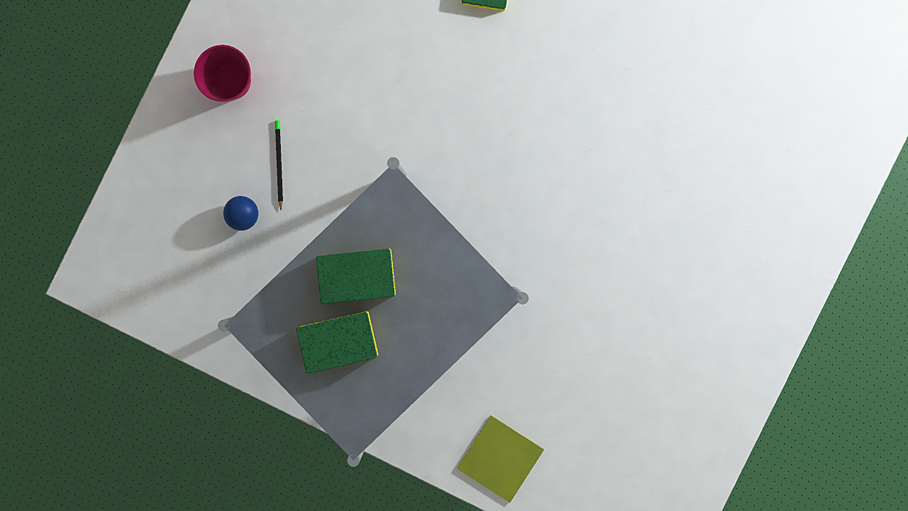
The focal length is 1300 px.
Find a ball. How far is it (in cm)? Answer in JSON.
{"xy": [240, 213], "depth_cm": 208.8}
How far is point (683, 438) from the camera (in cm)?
214.7
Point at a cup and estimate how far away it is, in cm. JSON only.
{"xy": [223, 73], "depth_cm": 214.0}
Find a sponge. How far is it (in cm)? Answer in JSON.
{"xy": [337, 342], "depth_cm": 182.4}
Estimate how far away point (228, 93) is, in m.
2.140
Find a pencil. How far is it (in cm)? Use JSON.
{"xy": [279, 162], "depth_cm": 213.7}
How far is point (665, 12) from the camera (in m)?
2.143
